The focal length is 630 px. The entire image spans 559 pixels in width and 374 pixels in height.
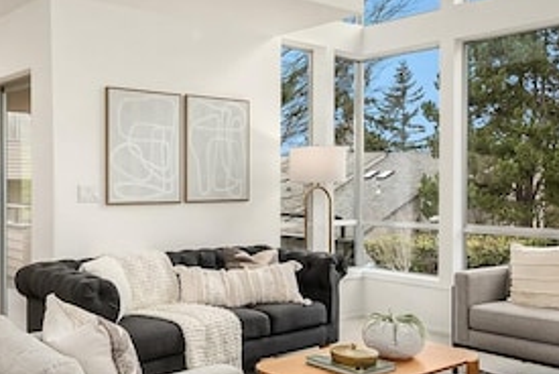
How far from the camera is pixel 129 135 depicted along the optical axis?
14.4 feet

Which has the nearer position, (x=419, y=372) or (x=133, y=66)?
(x=419, y=372)

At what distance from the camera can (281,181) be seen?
19.1 ft

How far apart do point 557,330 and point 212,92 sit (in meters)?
2.77

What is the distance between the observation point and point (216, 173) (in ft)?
16.4

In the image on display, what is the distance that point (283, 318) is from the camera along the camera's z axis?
4.17 m

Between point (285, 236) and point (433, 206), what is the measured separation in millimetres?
1298

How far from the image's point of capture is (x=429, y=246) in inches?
236

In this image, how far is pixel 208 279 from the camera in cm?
415

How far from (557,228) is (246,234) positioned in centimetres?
231

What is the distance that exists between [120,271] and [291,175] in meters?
1.91

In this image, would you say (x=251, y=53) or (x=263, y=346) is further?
(x=251, y=53)

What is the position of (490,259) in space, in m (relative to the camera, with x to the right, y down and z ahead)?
(1.64, 0.59, 5.66)

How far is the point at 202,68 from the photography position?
4.92m

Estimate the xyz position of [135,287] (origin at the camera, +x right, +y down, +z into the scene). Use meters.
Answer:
(-0.92, 0.64, 3.90)

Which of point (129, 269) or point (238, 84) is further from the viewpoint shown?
point (238, 84)

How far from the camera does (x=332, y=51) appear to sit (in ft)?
20.1

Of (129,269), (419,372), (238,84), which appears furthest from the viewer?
(238,84)

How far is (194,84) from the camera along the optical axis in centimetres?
486

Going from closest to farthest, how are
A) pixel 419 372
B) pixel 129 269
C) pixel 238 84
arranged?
pixel 419 372, pixel 129 269, pixel 238 84

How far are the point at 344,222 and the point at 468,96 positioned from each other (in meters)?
1.55

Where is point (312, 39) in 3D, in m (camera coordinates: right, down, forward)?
(0.25, -1.33, 5.91)

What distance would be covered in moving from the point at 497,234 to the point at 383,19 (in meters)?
2.20
